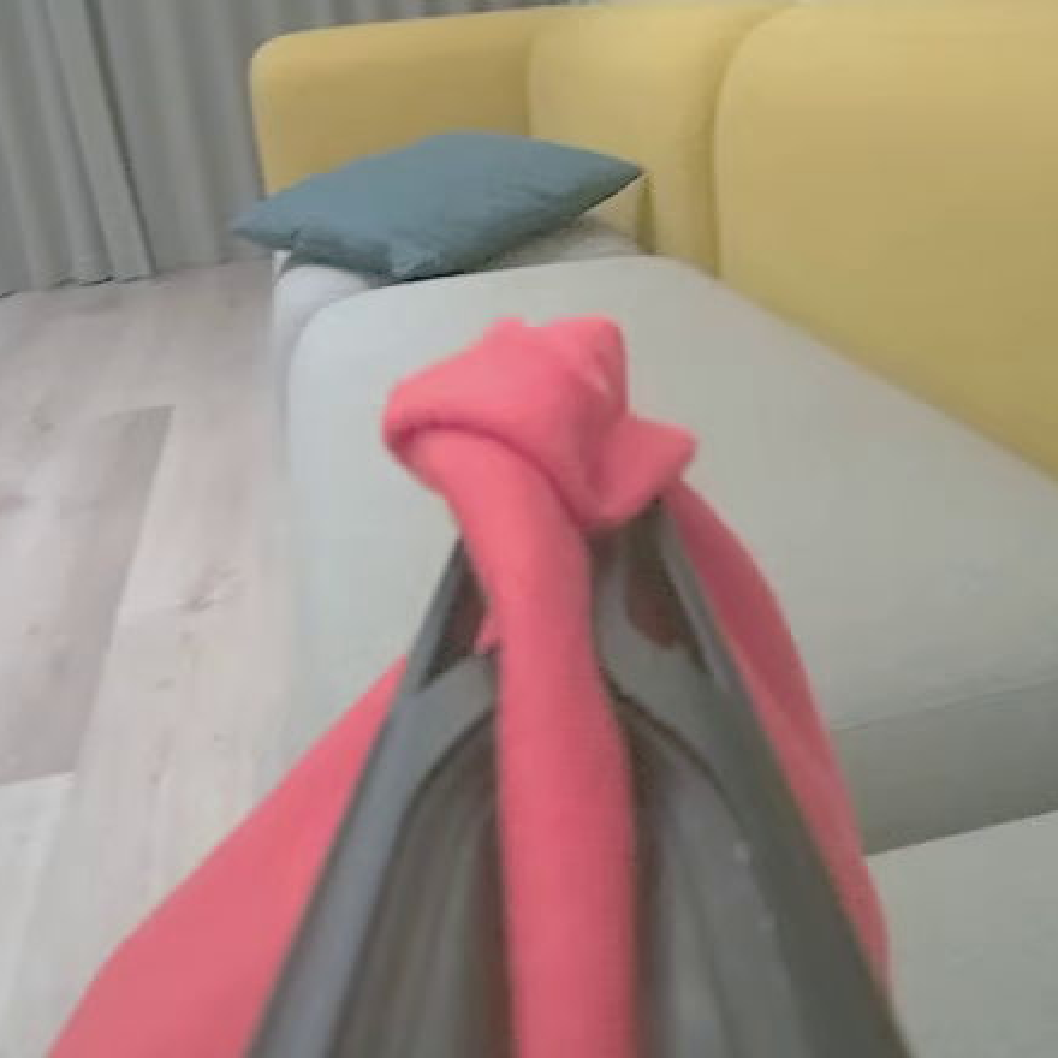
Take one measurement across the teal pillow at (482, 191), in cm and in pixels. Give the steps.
Physical size ≈ 49.6 cm
Edges: (294, 252), (601, 153)
Apparent size = sqrt((601 - 294)^2 + (252 - 153)^2) = 323 px
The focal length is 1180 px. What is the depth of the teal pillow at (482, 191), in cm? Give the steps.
Depth = focal length * physical size / apparent size = 1180 * 49.6 / 323 = 181.2 cm
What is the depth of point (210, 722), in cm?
128.3
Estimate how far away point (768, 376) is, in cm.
110.2
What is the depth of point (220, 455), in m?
2.05
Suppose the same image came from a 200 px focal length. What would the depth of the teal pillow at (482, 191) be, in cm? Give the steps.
Depth = focal length * physical size / apparent size = 200 * 49.6 / 323 = 30.7 cm
